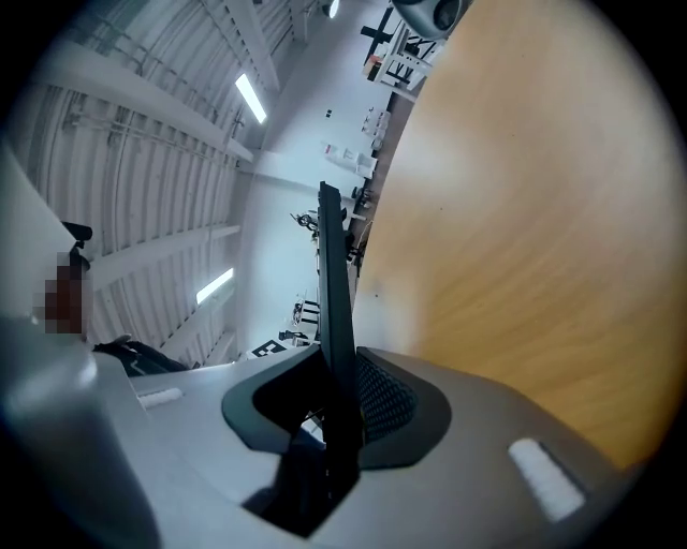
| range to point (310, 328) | 4819 mm |
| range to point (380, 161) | 3015 mm |
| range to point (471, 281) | 107 mm |
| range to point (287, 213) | 3743 mm |
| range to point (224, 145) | 1901 mm |
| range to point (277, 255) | 4027 mm |
